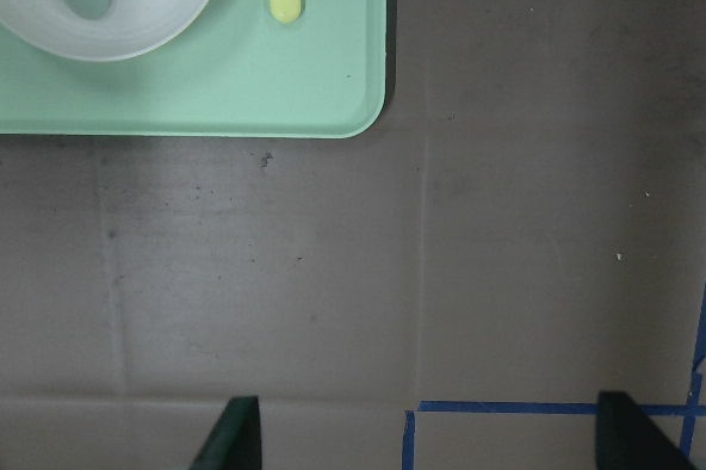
the pale green tray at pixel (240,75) side relative to gripper (left/right): left
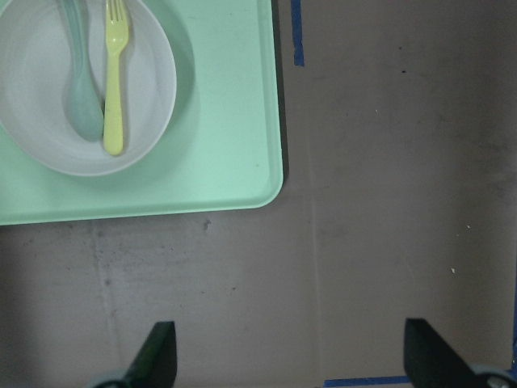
the pale green tray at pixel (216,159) side relative to gripper (left/right): left
